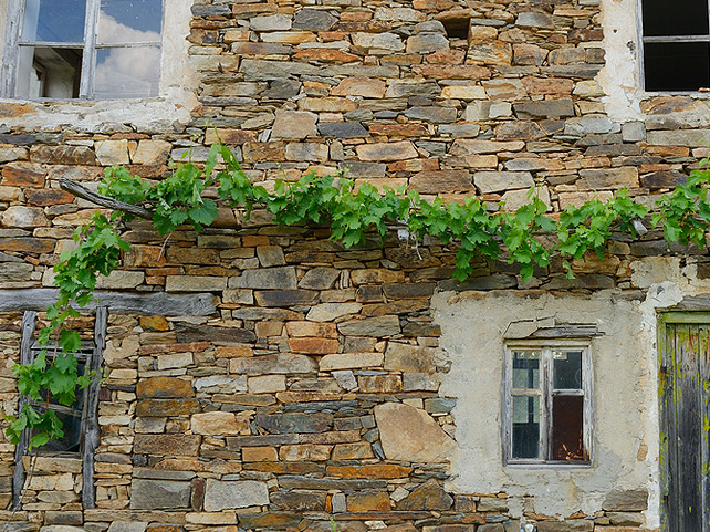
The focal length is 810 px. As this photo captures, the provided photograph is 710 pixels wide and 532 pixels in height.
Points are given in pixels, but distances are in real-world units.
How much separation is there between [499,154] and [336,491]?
220 cm

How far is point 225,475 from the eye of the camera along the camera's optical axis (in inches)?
186

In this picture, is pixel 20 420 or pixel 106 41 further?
pixel 106 41

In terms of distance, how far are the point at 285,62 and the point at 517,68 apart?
142cm

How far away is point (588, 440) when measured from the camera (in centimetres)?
457

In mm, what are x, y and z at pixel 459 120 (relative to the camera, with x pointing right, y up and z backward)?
(637, 887, -4881)

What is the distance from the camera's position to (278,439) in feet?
15.5

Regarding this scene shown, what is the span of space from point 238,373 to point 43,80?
2.36 m

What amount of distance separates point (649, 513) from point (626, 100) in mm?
2451

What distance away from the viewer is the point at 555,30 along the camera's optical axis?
4.90 m

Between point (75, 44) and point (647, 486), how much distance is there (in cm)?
445

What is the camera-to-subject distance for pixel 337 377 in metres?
4.74

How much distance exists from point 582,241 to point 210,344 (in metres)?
2.22

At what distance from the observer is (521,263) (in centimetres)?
461

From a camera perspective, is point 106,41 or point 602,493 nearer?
point 602,493

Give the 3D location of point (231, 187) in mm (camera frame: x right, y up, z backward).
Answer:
(-677, 435, -4583)

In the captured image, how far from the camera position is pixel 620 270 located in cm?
464

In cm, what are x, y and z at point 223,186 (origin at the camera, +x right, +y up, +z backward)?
(-72, 44, -457)

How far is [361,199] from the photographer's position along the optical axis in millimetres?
4511

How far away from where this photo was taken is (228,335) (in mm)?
4826
